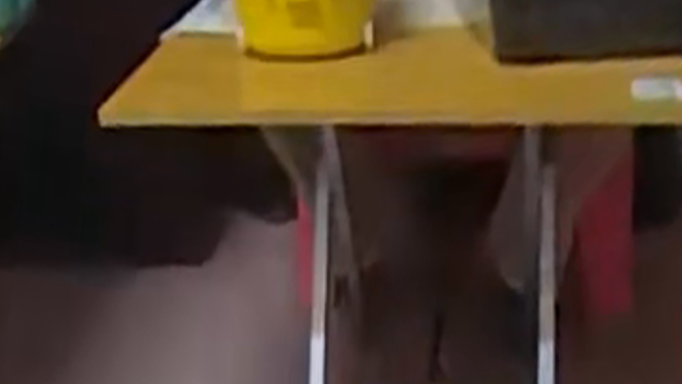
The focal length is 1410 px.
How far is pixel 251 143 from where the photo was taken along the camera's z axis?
1839 millimetres

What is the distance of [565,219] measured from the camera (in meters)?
1.728

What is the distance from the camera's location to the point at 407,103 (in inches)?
53.01

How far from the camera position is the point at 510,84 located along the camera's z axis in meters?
1.276

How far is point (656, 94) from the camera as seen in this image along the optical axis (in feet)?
4.358

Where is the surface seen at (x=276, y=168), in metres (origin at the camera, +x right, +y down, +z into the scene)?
(-0.086, -0.032, 1.875)

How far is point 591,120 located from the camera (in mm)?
1347

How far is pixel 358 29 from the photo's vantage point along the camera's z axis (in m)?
1.418

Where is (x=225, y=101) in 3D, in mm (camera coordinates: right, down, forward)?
(-108, -84, 1319)

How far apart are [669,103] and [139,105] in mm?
506

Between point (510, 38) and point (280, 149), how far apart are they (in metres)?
0.384

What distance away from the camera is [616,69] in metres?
1.376

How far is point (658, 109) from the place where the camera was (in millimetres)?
1355

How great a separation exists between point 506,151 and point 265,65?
281mm

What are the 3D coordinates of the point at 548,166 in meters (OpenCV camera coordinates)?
(0.231, -0.029, 1.579)
